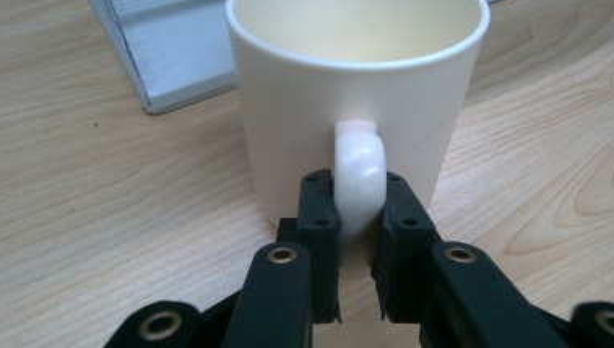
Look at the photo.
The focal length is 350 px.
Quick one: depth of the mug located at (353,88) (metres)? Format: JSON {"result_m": 0.085}
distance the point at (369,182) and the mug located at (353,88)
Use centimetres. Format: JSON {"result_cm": 2.3}
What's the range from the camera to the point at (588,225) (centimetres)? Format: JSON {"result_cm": 16.5}
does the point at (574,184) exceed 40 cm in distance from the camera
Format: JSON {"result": false}
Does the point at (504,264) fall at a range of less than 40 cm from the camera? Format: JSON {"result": true}
